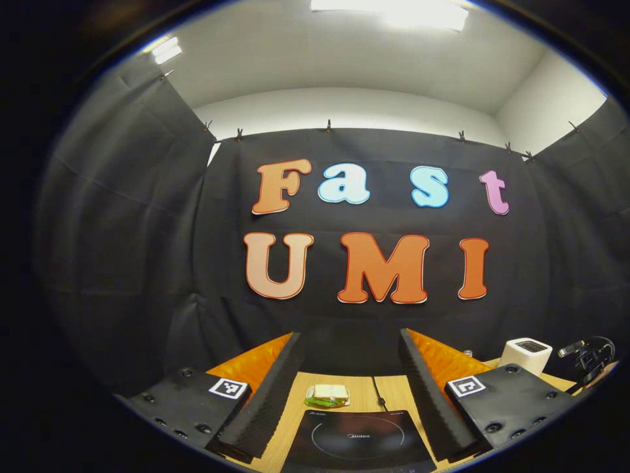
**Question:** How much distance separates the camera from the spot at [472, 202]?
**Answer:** 67.5 cm

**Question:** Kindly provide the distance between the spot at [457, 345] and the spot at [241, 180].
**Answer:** 123.9 cm

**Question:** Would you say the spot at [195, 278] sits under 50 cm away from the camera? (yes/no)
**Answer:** No

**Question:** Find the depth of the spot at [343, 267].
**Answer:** 71.8 cm

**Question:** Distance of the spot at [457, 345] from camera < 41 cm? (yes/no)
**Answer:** No

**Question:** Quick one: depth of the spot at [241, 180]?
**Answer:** 90.1 cm

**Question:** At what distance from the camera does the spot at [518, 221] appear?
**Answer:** 60.5 cm

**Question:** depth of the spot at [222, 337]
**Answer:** 73.0 cm

